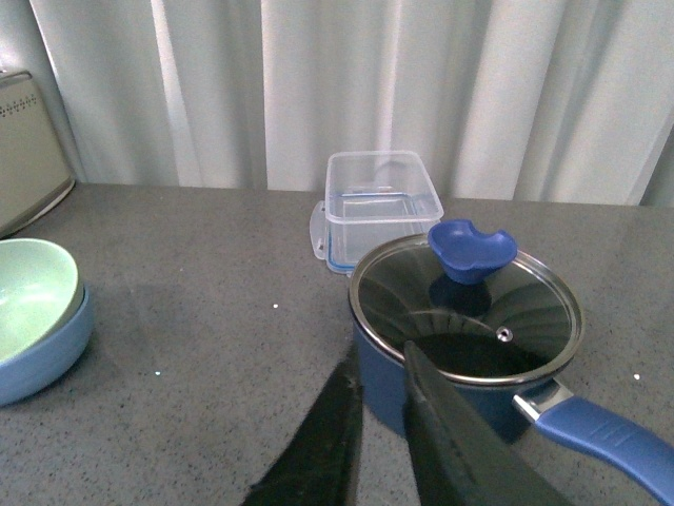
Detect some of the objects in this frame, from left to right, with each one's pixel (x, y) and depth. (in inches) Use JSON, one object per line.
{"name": "blue bowl", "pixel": [23, 374], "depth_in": 12.3}
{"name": "beige metal appliance", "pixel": [35, 173], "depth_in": 23.5}
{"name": "light green bowl", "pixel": [41, 287], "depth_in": 16.1}
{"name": "clear plastic container", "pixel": [373, 199], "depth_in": 25.9}
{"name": "blue bowl", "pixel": [467, 254], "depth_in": 11.6}
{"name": "white curtain", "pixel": [559, 100], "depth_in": 23.5}

